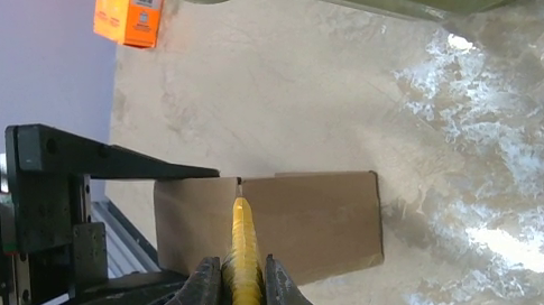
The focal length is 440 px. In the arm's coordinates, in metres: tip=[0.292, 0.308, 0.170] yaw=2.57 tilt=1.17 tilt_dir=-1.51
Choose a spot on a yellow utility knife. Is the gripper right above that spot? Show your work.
Yellow utility knife: at (245, 265)
Going straight down, the gripper lands at: (476, 241)
Offset right in the image ~ 0.013 m, after correcting for the viewing angle (in raw pixels, the point is left of the landing spot)
Offset up in the image ~ 0.004 m
Image right, in the arm's axes = (cos(yaw), sin(yaw)) = (cos(2.57), sin(2.57)) = (-0.841, 0.541)
Image up, in the arm's axes = (-sin(yaw), cos(yaw)) = (-0.541, -0.841)
Move = offset right * image right + offset up * image up = 0.013 * (-0.841, 0.541) + 0.004 * (-0.541, -0.841) = (-0.013, 0.004) m
Goal = tip + move = (0.292, 0.308) + (-0.013, 0.004) = (0.279, 0.312) m
Length of the move = sqrt((-0.013)**2 + 0.004**2) = 0.014 m
Lined up (within 0.02 m)? 0.014 < 0.02, so yes
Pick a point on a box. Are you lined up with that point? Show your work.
Box: at (317, 225)
Going straight down, the gripper lands at: (476, 241)
Offset right in the image ~ -0.063 m
Offset up in the image ~ 0.008 m
Image right, in the arm's axes = (cos(yaw), sin(yaw)) = (cos(2.57), sin(2.57)) = (-0.841, 0.541)
Image up, in the arm's axes = (-sin(yaw), cos(yaw)) = (-0.541, -0.841)
Move = offset right * image right + offset up * image up = -0.063 * (-0.841, 0.541) + 0.008 * (-0.541, -0.841) = (0.049, -0.041) m
Goal = tip + move = (0.292, 0.308) + (0.049, -0.041) = (0.341, 0.267) m
Length of the move = sqrt(0.049**2 + (-0.041)**2) = 0.064 m
Lined up (within 0.02 m)? 0.064 >= 0.02, so no
